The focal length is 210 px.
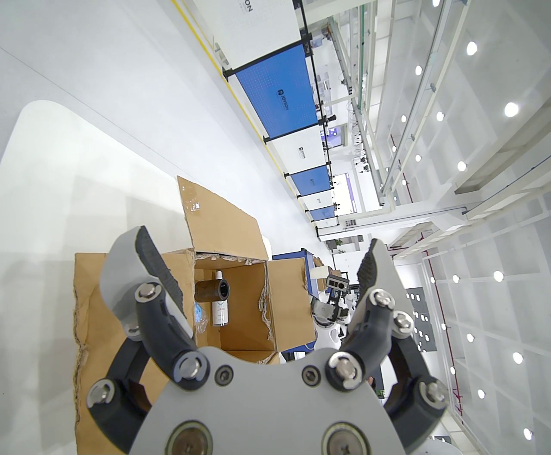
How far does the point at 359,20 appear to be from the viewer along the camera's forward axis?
16.796 ft

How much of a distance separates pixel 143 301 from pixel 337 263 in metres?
8.277

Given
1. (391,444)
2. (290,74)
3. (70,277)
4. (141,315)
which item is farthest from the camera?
(290,74)

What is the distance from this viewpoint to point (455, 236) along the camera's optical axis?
743.5 centimetres

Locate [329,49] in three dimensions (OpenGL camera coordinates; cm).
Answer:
(167.9, 503.3, -540.9)

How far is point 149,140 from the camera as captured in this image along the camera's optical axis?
4.343ft

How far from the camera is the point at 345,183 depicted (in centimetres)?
708.0

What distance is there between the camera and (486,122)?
4.303 m

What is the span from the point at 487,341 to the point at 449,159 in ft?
20.053

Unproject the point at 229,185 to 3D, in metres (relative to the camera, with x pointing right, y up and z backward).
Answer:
(-0.424, 0.512, -2.259)

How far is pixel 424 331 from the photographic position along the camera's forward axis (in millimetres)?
7661

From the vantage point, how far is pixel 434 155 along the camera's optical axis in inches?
250.31

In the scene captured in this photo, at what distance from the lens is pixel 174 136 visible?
1560 millimetres

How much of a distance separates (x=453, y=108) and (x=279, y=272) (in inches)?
295.21

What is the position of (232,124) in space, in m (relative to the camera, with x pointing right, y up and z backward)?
(-0.454, 1.388, -2.620)

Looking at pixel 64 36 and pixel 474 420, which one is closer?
pixel 64 36

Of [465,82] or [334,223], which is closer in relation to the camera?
[465,82]

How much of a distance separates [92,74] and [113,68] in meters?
0.184

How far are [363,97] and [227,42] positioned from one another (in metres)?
6.096

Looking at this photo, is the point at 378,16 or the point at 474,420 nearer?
the point at 378,16

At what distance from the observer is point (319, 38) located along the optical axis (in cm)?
528.2

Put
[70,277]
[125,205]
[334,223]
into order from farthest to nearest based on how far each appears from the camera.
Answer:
[334,223] > [125,205] > [70,277]

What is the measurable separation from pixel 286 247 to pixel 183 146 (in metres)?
2.692
